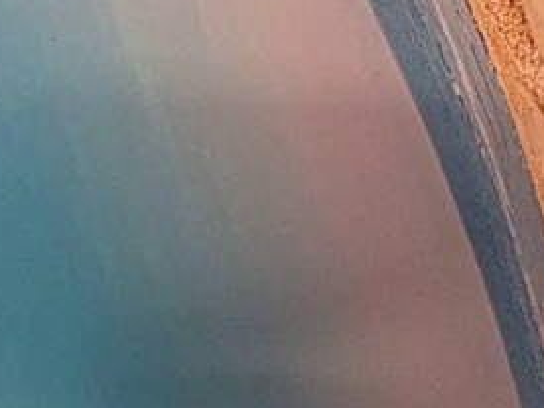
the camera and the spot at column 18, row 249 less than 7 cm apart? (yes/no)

no

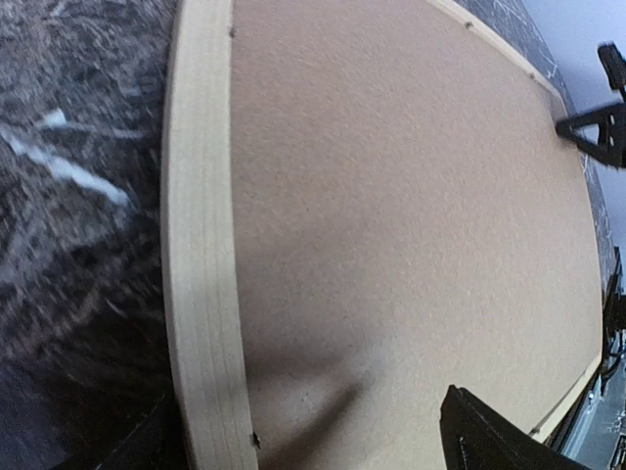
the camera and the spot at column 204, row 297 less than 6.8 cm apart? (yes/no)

no

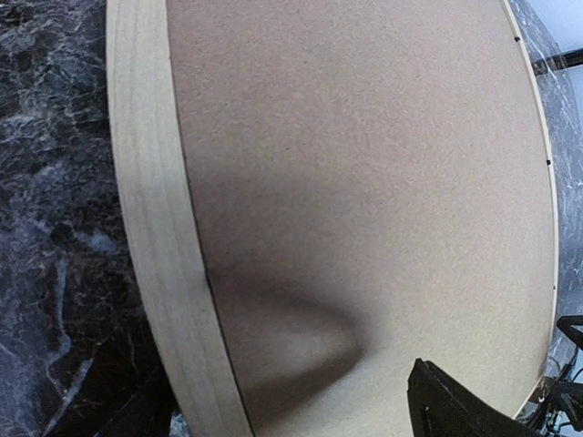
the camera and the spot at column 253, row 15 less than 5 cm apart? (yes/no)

no

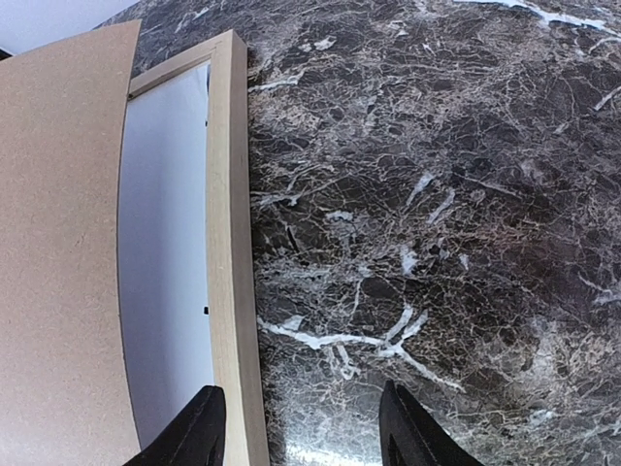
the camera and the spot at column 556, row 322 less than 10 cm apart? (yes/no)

no

